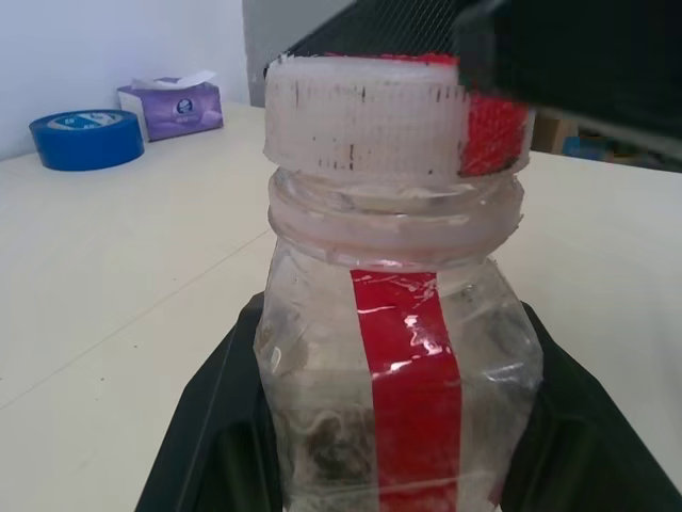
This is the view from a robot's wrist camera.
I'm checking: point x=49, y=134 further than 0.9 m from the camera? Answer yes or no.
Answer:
no
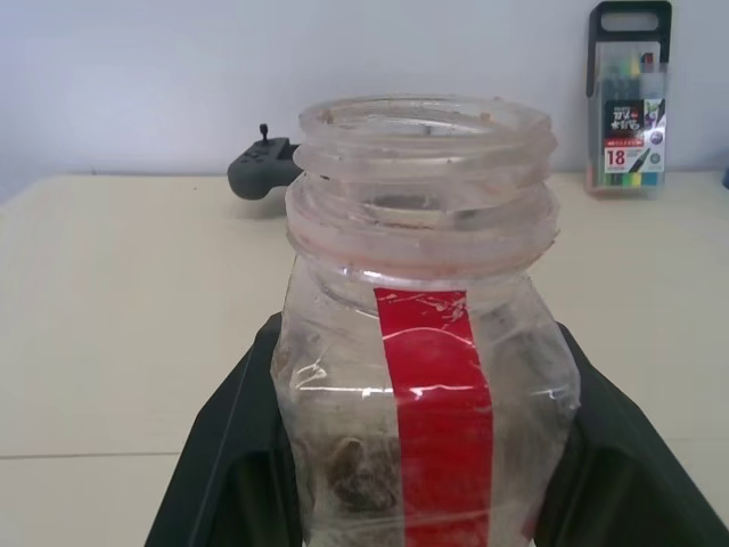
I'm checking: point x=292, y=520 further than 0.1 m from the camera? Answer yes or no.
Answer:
no
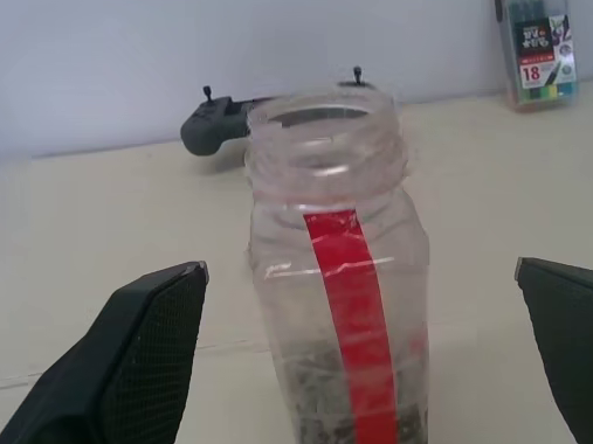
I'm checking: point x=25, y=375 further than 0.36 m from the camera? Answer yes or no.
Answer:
no
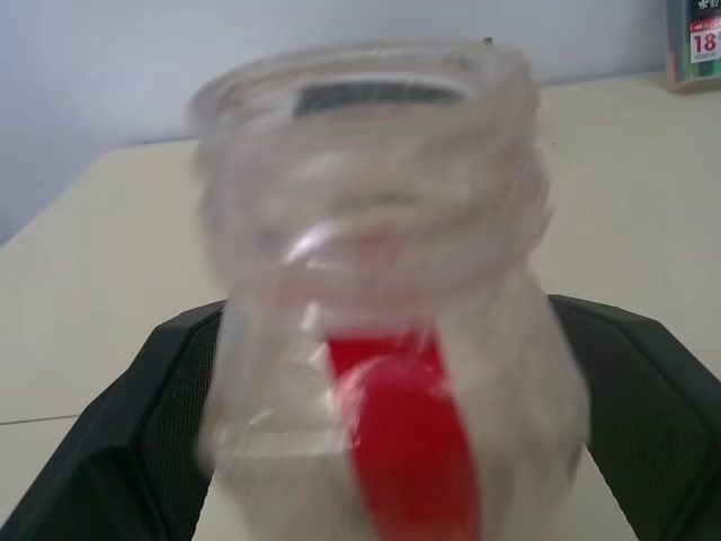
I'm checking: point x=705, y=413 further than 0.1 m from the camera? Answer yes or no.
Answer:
no
